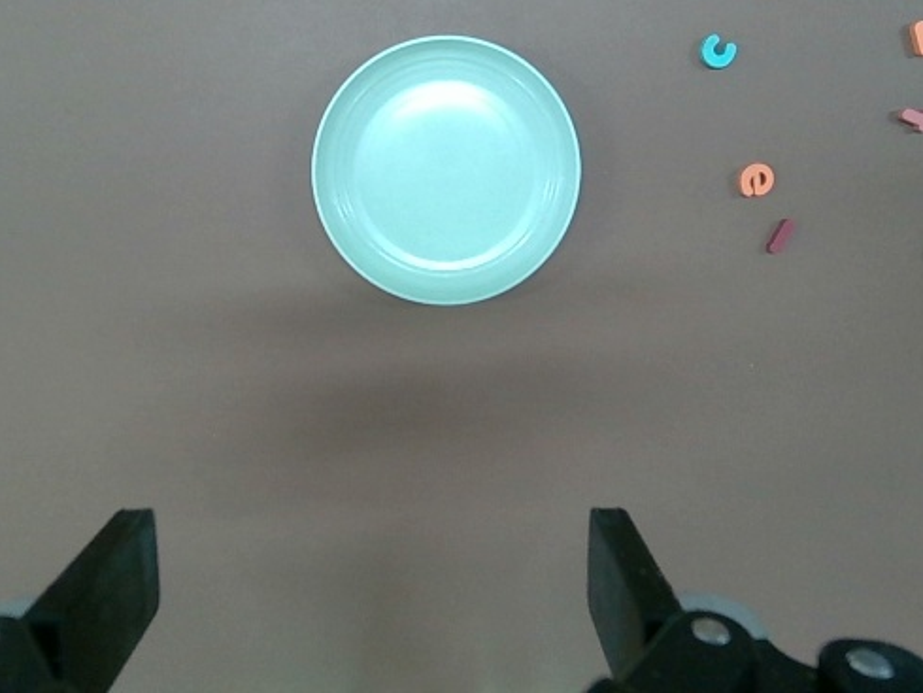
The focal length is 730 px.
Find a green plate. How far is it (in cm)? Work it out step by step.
Position in the image: (446, 169)
Opposite edges: (352, 265), (541, 75)
Apparent span = sqrt((541 - 352)**2 + (265 - 75)**2) = 268 px
True span ~ 19.6 cm
Depth = focal length * true span / apparent span = 730 * 19.6 / 268 = 53.4 cm
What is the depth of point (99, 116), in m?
0.553
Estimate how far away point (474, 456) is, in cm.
59.5
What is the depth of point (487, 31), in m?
0.544
